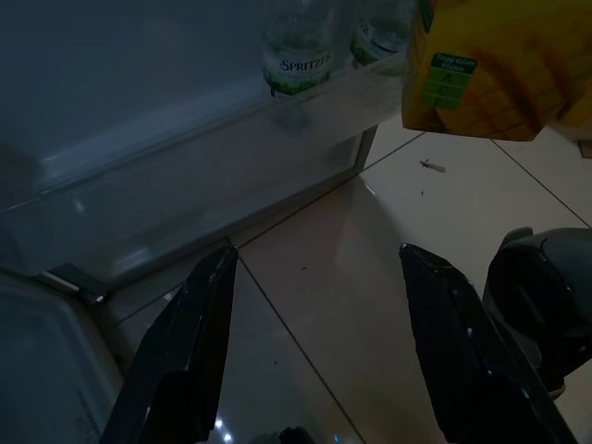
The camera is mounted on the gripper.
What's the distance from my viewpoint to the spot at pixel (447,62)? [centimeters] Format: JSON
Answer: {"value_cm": 14.3}
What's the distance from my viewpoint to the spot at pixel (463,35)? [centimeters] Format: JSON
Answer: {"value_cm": 13.2}
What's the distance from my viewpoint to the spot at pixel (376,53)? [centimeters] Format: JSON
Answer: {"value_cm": 27.6}
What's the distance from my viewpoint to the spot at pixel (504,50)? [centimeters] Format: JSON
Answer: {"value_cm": 13.3}
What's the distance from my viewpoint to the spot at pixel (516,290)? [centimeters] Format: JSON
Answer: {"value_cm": 29.0}
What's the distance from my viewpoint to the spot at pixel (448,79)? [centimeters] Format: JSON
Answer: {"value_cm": 14.8}
